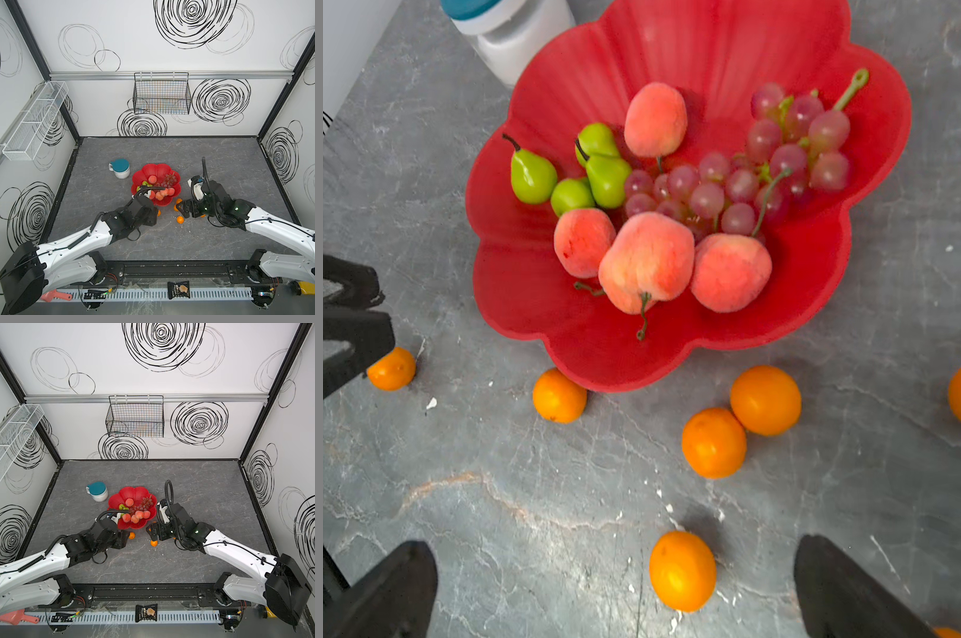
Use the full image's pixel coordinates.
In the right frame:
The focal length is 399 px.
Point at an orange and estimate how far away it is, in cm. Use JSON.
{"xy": [684, 572], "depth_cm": 18.3}
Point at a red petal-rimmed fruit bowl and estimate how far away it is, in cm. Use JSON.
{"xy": [704, 31], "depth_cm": 25.8}
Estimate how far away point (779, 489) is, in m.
0.203
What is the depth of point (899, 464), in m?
0.186
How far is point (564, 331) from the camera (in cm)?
23.1
